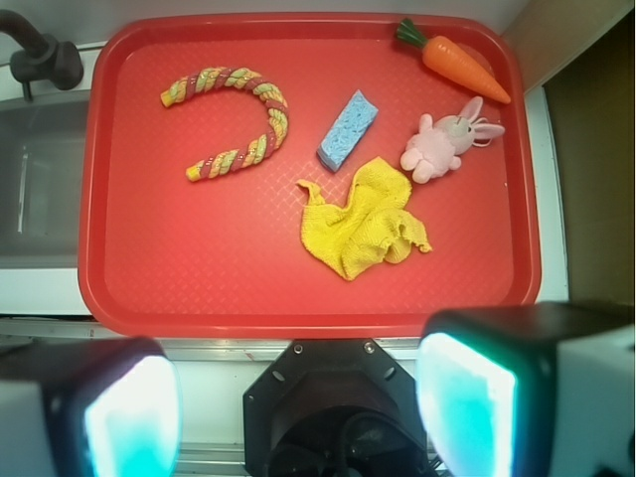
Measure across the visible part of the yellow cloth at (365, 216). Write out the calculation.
Actual size ~ 9.2 cm
Edges: (301, 238), (405, 204)
Size in pixels = sqrt((405 - 301)**2 + (238 - 204)**2) = 109 px
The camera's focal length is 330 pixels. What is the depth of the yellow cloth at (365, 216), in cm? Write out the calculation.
Distance = focal length * actual size / size in pixels = 330 * 9.2 / 109 = 27.9 cm
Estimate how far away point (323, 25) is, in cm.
30.3
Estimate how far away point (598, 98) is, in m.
0.254
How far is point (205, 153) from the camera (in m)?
0.298
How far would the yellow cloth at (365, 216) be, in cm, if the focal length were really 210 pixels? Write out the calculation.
Distance = focal length * actual size / size in pixels = 210 * 9.2 / 109 = 17.7 cm
